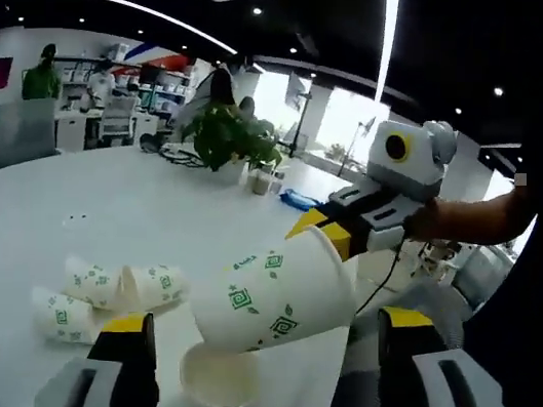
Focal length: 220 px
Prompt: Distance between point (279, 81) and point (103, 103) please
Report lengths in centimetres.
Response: 449.6

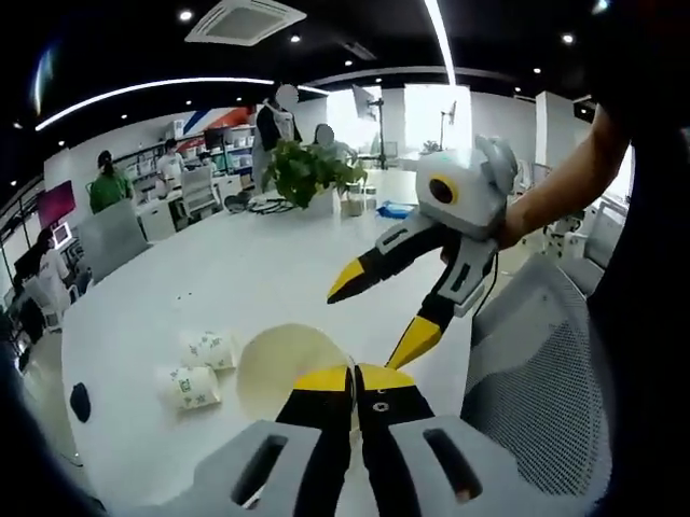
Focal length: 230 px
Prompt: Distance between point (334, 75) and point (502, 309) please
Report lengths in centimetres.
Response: 580.7

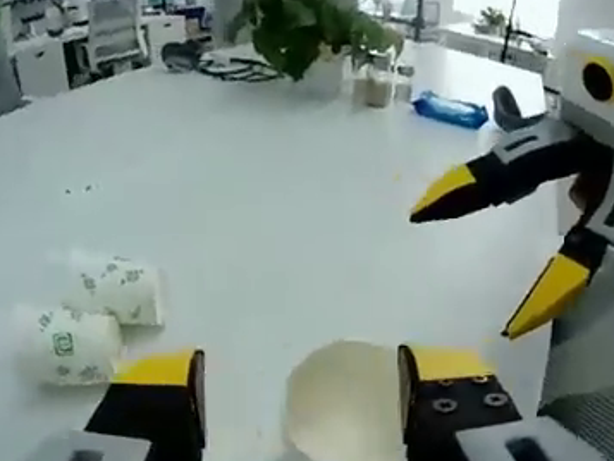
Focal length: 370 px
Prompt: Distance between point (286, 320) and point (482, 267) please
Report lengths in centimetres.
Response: 23.2

